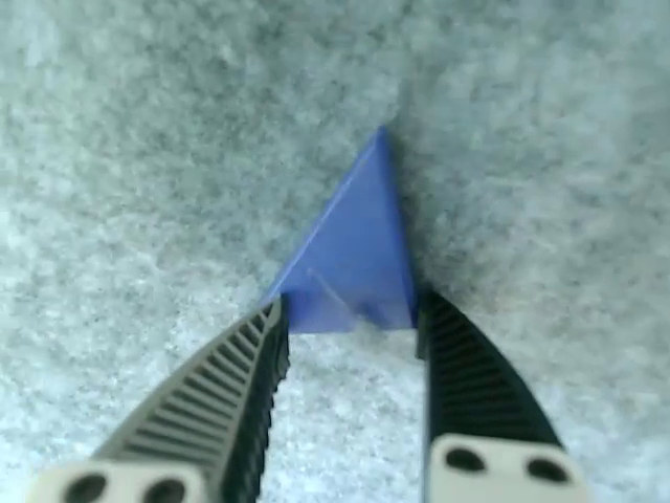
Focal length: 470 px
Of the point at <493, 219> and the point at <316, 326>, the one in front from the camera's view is the point at <493, 219>.
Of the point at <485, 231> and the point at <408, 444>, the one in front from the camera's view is the point at <485, 231>.
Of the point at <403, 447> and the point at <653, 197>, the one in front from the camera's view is the point at <653, 197>.
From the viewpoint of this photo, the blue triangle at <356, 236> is 11.6 centimeters away.
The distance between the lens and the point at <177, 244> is 12.9 centimeters.
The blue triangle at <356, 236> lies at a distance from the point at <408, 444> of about 8.2 centimeters.
